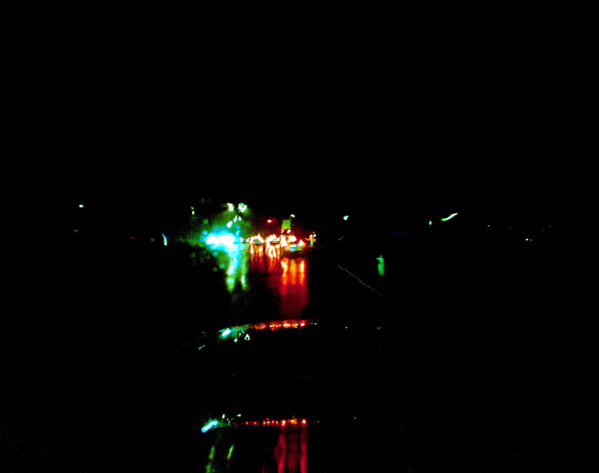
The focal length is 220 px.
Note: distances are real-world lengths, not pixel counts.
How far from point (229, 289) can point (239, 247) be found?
5692 centimetres

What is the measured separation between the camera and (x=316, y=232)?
7009cm

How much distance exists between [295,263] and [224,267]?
6576 mm

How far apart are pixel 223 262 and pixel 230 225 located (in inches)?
1939

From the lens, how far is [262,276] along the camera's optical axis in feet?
27.8

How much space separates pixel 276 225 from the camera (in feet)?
222

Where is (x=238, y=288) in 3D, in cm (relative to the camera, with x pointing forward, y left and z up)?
(650, 188, -154)

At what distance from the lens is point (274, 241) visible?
41.7m

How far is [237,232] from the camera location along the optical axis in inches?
2404

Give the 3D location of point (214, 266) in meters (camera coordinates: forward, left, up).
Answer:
(11.34, 4.54, -1.59)

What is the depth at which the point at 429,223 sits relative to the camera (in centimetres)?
985

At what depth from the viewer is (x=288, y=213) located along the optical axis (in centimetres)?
6782

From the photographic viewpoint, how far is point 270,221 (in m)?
66.4

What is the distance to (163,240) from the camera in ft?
196

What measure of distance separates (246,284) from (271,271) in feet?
8.73

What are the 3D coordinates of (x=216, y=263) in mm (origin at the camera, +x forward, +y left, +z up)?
(12702, 4964, -1571)

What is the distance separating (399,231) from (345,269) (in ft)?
17.2
